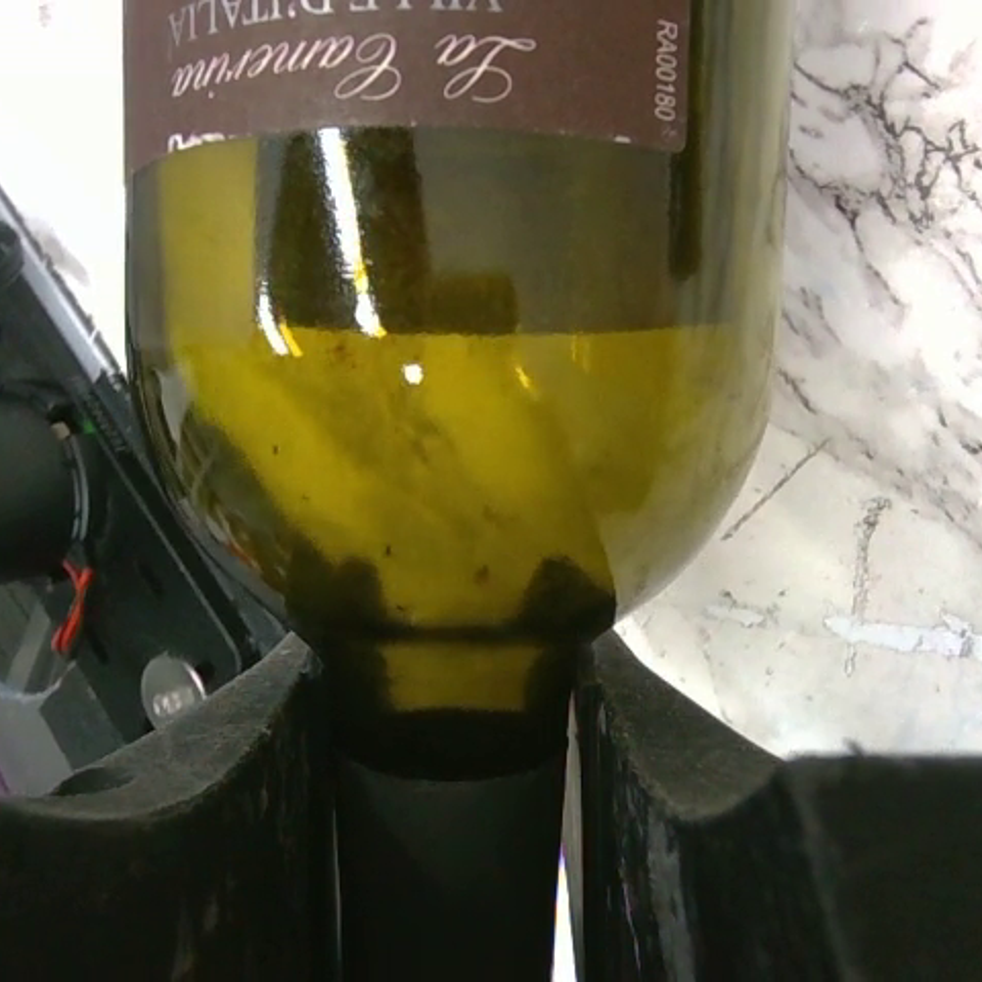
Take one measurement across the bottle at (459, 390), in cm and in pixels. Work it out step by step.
True span: about 7.5 cm
Endpoints: (134, 390), (766, 390)
Apparent span = 766 - 134 = 632 px
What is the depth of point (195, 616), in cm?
27.9
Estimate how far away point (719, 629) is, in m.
0.202
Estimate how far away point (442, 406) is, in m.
0.086
